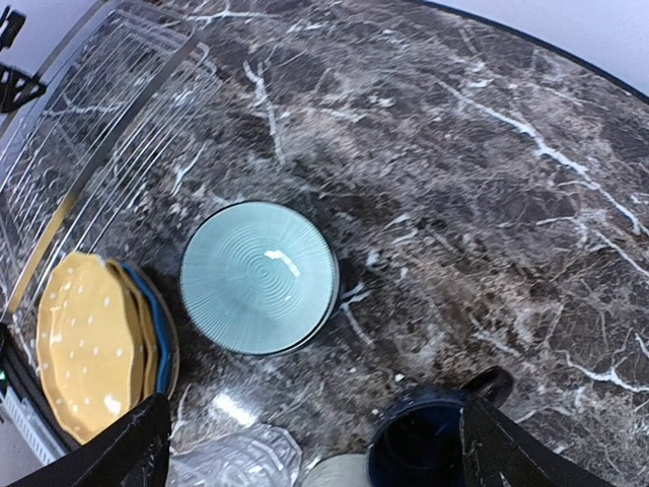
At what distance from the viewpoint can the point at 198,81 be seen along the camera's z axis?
16.15 inches

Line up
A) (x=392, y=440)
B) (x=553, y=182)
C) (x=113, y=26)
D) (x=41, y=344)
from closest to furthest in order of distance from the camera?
(x=392, y=440), (x=553, y=182), (x=41, y=344), (x=113, y=26)

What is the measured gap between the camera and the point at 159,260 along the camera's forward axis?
0.360 m

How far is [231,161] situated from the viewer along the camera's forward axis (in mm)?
365

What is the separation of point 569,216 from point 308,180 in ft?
0.849

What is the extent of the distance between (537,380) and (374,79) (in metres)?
0.341

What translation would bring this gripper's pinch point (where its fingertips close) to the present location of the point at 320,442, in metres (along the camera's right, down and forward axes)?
(0.005, 0.127, 0.185)

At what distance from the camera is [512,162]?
11.49 inches

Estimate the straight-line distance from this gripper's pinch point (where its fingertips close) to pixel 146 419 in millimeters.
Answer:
49

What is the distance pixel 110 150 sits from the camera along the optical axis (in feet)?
1.395

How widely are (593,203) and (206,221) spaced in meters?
0.352

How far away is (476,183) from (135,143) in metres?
0.417

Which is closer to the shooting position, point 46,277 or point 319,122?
point 319,122

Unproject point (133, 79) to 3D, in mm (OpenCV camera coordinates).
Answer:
(-285, -257, 452)

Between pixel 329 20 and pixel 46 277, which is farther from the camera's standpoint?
pixel 46 277

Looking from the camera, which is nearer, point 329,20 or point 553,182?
point 553,182

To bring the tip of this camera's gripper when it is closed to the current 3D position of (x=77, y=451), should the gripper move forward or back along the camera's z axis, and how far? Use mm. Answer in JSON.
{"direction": "back", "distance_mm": 37}

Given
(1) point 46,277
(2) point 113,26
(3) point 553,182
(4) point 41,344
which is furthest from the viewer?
(2) point 113,26

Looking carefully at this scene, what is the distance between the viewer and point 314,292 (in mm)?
256

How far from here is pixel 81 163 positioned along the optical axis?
0.438m

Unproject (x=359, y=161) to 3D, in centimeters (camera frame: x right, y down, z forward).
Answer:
(4.3, -8.0, 32.9)

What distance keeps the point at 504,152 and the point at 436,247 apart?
0.120m

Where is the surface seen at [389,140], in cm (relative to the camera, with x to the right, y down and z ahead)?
(7.4, -10.2, 32.7)

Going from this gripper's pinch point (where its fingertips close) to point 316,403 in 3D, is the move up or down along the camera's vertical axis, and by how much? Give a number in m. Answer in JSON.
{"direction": "down", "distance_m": 0.090}

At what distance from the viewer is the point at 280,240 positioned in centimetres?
26.0

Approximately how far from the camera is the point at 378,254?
30.5 cm

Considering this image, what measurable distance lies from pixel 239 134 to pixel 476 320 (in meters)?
0.308
